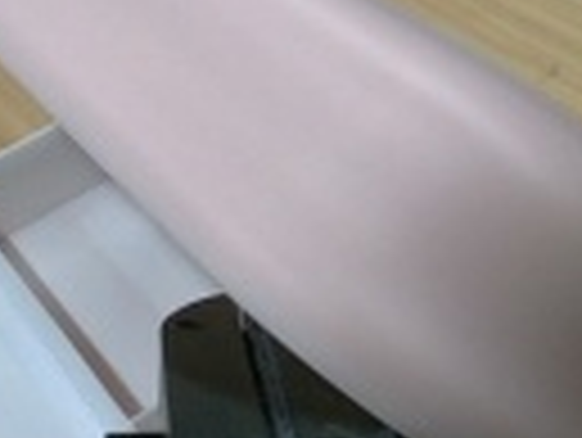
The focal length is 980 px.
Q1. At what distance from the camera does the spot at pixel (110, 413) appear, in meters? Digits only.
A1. 0.233

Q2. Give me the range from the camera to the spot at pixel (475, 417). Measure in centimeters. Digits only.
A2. 7.8

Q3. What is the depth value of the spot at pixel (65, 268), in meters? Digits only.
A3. 0.289

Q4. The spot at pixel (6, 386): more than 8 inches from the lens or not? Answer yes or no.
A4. Yes

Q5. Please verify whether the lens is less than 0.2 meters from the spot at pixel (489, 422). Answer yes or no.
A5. Yes

